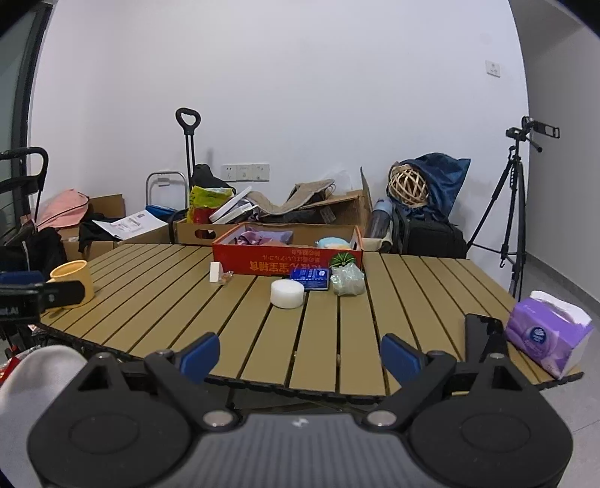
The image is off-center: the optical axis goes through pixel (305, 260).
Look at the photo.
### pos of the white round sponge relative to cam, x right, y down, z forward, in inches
-0.9, 1.5, 19.1

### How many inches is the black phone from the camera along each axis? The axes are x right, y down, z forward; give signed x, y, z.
11.7, 3.8, 14.8

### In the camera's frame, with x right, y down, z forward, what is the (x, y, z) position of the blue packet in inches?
0.8, 0.6, 21.4

